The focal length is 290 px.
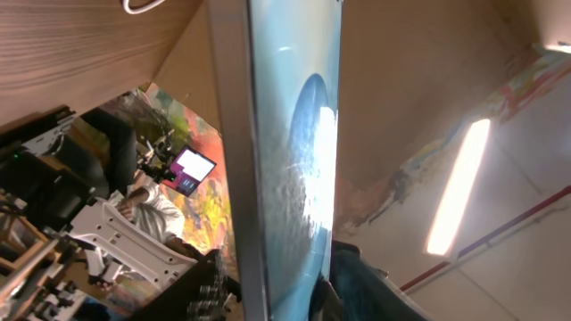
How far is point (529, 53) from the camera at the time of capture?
2.458 feet

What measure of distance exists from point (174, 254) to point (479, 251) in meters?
2.968

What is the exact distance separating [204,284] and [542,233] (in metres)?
3.130

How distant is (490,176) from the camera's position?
2.496 meters

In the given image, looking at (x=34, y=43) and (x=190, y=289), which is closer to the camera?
(x=190, y=289)

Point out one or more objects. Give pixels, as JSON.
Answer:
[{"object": "phone", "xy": [285, 134]}]

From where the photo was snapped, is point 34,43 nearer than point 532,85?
Yes

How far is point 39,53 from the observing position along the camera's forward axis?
0.371 metres

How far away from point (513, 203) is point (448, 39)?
2.418 m

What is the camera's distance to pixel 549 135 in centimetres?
226.1

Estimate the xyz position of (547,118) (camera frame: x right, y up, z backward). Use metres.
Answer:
(2.033, 0.338, -2.227)

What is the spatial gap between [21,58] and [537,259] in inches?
127.35

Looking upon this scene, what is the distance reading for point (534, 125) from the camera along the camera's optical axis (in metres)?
2.269

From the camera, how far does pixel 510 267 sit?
245.4 centimetres

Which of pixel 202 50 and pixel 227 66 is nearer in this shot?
pixel 227 66

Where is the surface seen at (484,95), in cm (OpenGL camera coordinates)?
(56.3, 18.7, -81.5)

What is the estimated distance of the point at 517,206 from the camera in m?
2.483

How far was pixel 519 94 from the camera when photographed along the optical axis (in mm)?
2205
